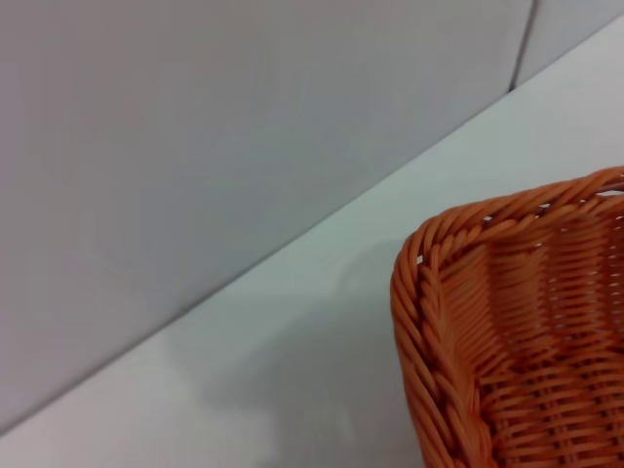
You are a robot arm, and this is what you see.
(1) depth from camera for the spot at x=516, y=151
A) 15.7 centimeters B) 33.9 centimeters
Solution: B
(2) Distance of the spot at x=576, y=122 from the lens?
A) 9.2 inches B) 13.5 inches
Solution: B
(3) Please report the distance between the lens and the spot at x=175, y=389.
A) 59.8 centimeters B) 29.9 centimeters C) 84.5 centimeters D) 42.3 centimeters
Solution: B
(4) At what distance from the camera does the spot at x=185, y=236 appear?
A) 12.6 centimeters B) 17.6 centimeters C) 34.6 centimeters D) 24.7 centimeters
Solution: D
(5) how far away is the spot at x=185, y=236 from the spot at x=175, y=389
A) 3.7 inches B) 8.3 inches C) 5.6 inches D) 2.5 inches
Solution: A
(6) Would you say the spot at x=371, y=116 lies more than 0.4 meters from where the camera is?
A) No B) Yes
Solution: A
